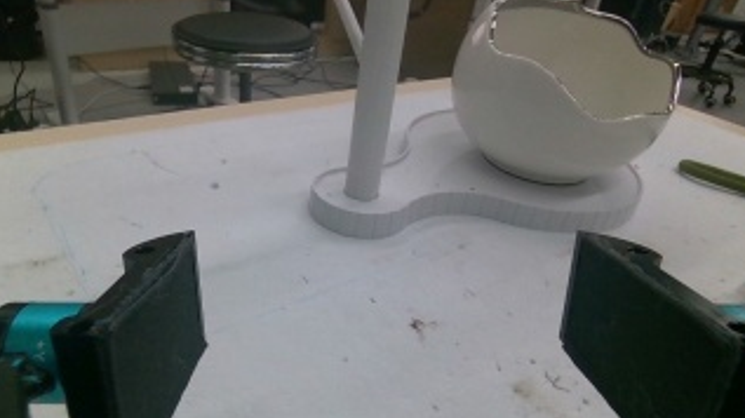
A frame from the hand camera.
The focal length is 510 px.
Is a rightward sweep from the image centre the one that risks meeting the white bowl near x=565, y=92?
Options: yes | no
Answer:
yes
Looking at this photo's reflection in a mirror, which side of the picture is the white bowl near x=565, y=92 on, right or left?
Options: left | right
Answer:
left
